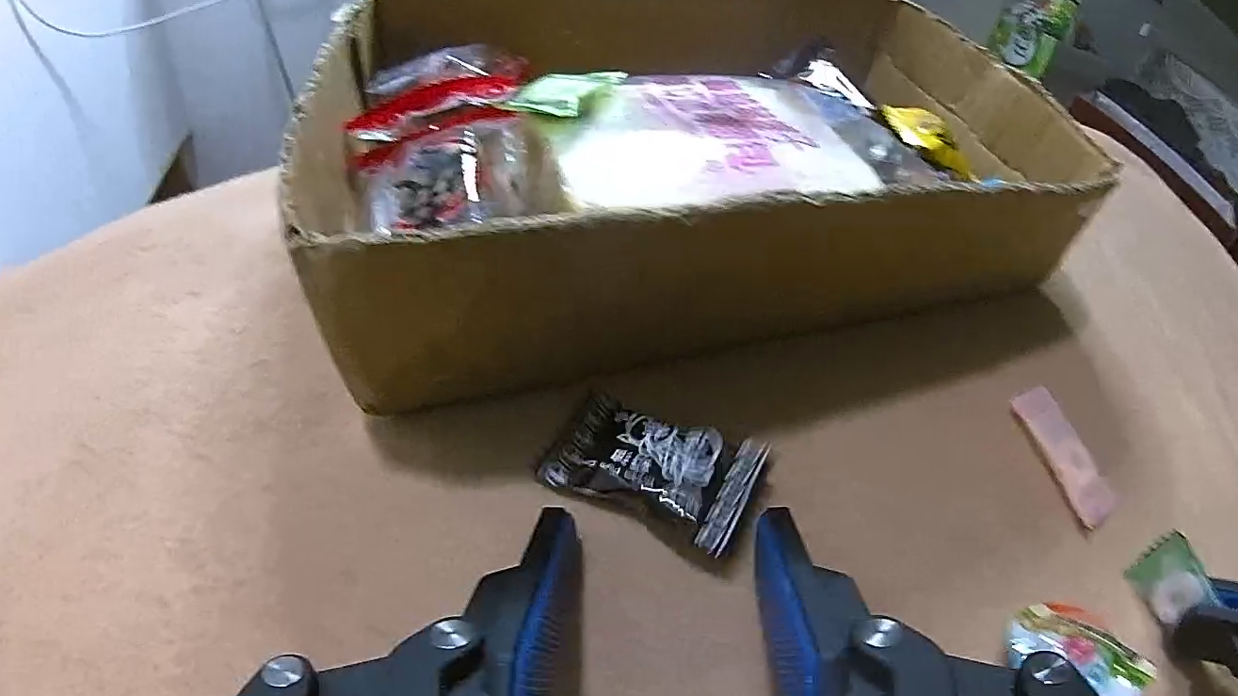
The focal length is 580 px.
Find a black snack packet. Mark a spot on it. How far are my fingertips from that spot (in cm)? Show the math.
Where the fingertips would meet: at (665, 526), depth ≈ 13.1 cm
Black snack packet: at (654, 470), depth ≈ 13.2 cm
Forward = object depth − fingertip depth = 13.2 − 13.1 = 0.1 cm
Right of the fingertips ≈ -0.2 cm
Down from the fingertips ≈ -1.3 cm
Straight-line distance = √(forward² + right² + down²) = √(0.1² + (-0.2)² + (-1.3)²) = 1.3 cm
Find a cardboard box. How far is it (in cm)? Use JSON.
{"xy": [678, 305], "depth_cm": 13.0}
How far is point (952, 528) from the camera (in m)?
0.138
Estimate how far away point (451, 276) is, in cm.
10.0
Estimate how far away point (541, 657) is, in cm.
8.5
